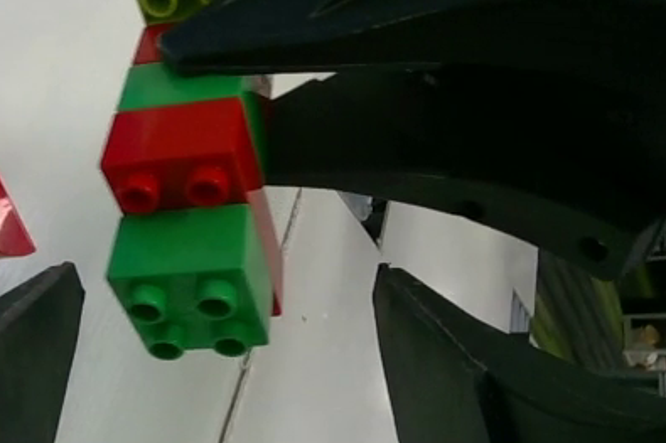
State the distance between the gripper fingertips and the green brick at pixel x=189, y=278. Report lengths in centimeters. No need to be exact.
1 cm
